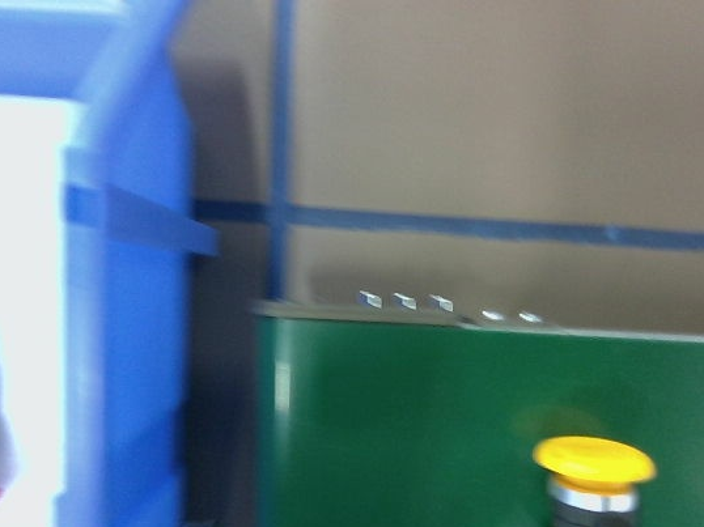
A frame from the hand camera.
how long is the thing, the yellow-capped button
[centimetres] Format: JSON -> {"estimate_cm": 4.8}
I need the width of the yellow-capped button. [centimetres] Format: JSON -> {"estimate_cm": 2.1}
Please tell me the depth of the yellow-capped button as seen from the camera. [centimetres] Format: JSON -> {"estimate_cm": 22.5}
